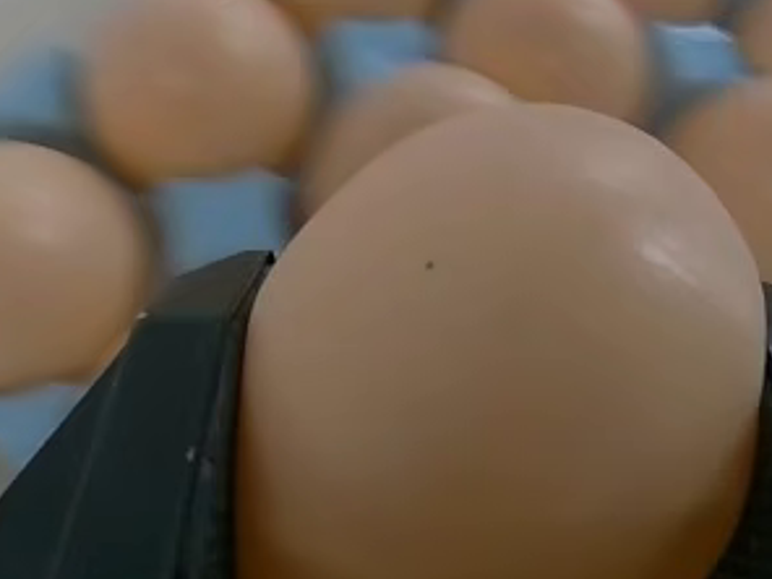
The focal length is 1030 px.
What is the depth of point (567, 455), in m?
0.067
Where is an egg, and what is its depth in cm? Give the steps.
Position in the image: (507, 337)
Edges: (240, 406), (755, 435)
Size in pixels = √((755 − 240)² + (435 − 406)²) = 516 px
True size ≈ 3.6 cm
Distance = focal length × true size / size in pixels = 1030 × 3.6 / 516 = 7.2 cm
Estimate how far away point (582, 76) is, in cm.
19.1
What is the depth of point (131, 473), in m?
0.063
